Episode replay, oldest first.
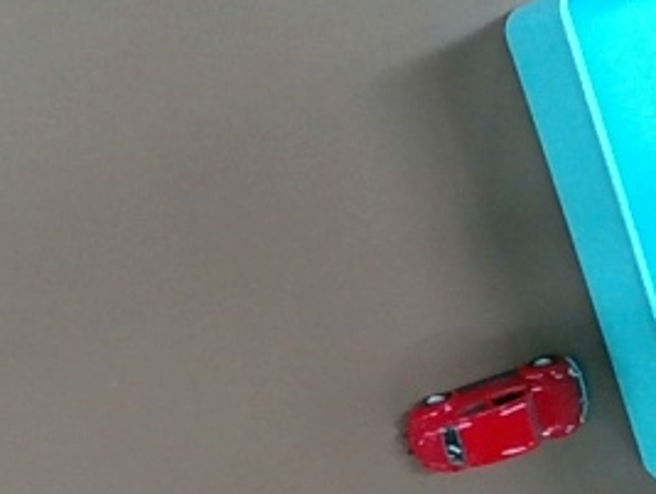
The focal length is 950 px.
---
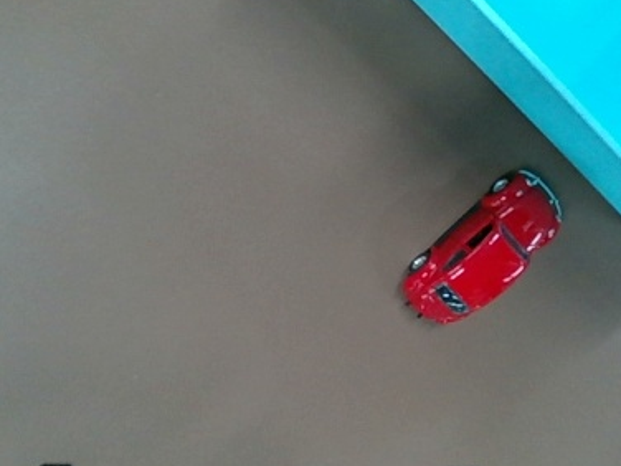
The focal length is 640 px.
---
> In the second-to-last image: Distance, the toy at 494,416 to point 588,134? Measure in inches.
My estimate is 6.7 inches.
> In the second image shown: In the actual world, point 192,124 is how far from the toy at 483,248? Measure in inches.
Close to 7.2 inches.
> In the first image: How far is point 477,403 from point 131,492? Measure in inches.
8.4 inches or so.
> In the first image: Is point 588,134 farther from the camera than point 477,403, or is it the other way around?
Point 477,403 is farther.
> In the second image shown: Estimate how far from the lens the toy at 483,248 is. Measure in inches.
Its depth is about 14.8 inches.
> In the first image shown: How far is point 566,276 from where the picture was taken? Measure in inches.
23.2 inches.
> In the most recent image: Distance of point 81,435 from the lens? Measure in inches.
It's 15.9 inches away.
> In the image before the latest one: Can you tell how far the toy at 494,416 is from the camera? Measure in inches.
22.0 inches, roughly.
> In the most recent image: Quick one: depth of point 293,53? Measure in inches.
Point 293,53 sits about 14.4 inches away.
